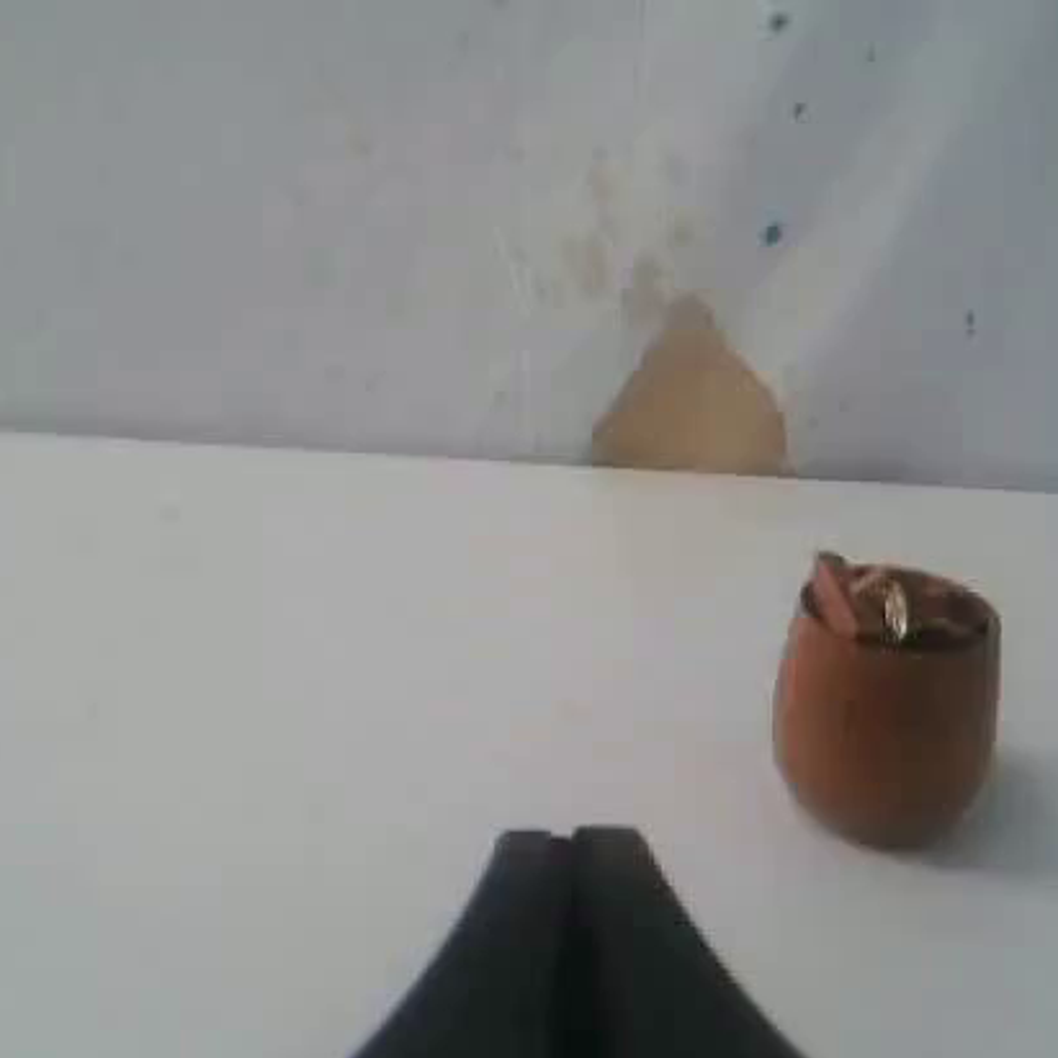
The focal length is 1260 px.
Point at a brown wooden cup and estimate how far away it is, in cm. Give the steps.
Pixel: (886, 732)
Opposite edges: (775, 702), (993, 713)
Size in the image = √((993 - 775)² + (713 - 702)²) = 218 px
True size ≈ 7.2 cm
Depth = focal length · true size / size in the image = 1260 · 7.2 / 218 = 41.6 cm
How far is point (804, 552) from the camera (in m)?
0.658
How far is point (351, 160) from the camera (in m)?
0.680
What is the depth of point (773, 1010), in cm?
37.3
